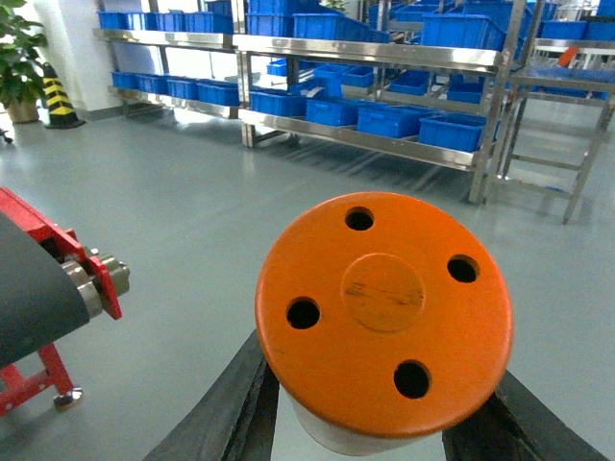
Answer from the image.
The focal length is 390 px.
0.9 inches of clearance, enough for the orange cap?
no
